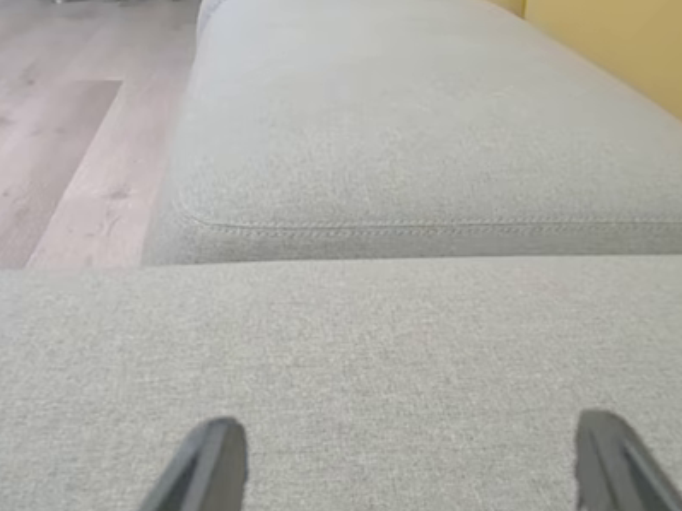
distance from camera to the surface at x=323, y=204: 66 cm.
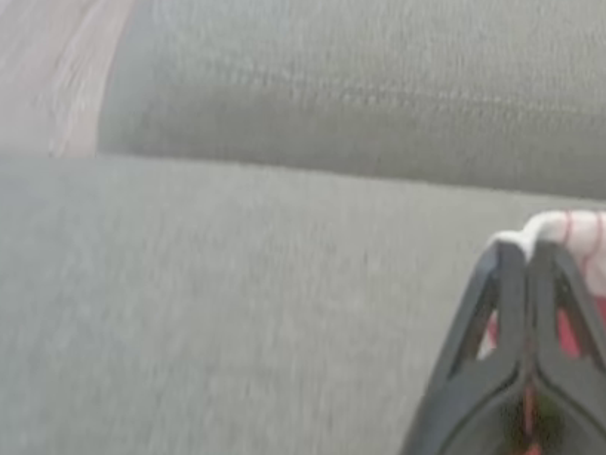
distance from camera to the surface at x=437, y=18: 42 cm.
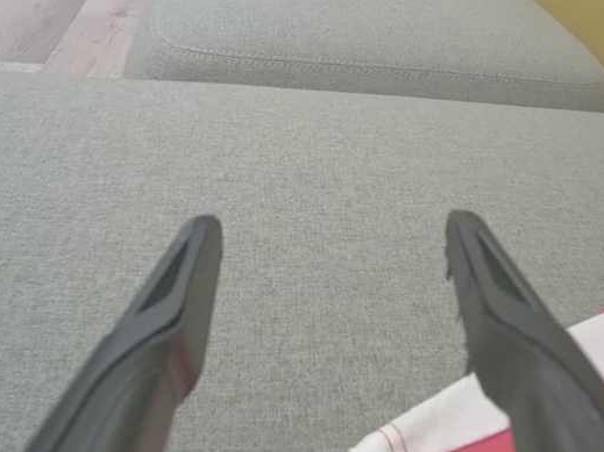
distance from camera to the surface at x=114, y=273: 25 cm.
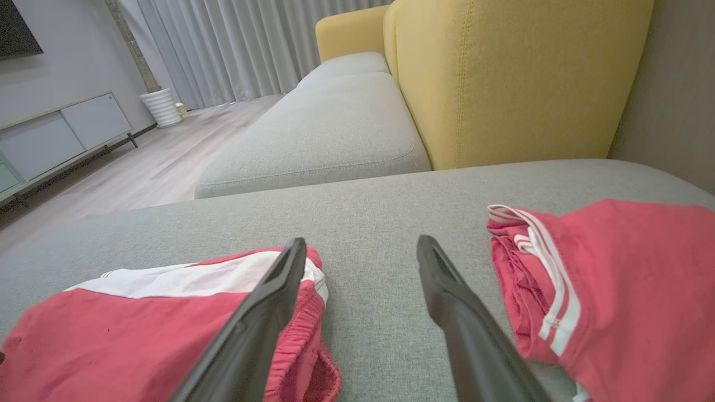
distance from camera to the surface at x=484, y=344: 6 cm.
